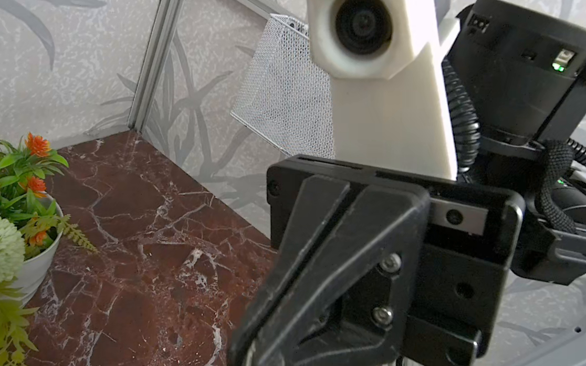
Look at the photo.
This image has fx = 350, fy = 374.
**Question:** What's the depth to point (x=45, y=317)?
(a) 10.2 inches
(b) 24.3 inches
(c) 37.4 inches
(d) 15.7 inches
**Answer:** d

**Question:** From the camera, how far is point (x=386, y=69)?
(a) 9.3 inches
(b) 5.0 inches
(c) 32.1 inches
(d) 17.3 inches
**Answer:** b

**Question:** Point (x=188, y=307): more than 40 inches from the lens or not?
(a) Yes
(b) No
**Answer:** b

